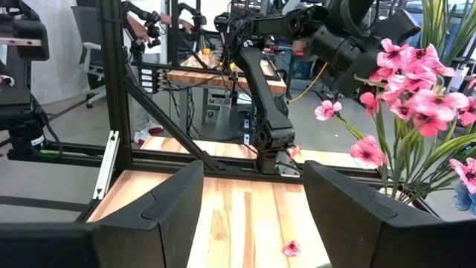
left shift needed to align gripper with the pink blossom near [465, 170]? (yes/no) No
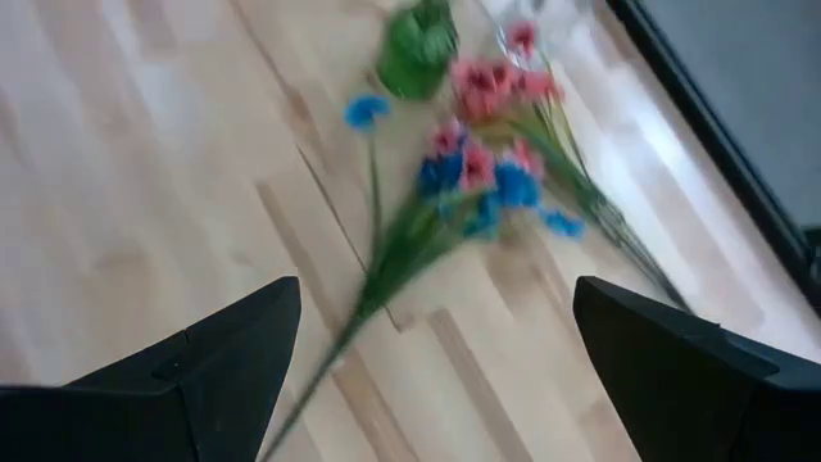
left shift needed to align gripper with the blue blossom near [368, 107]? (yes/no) Yes
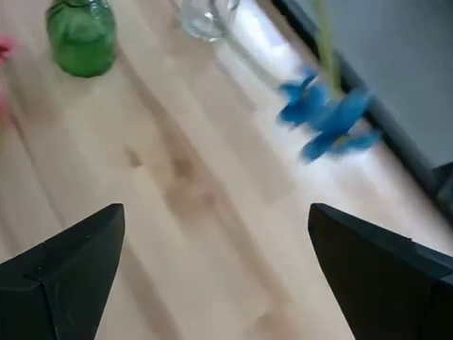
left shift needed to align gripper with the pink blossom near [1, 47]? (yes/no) Yes
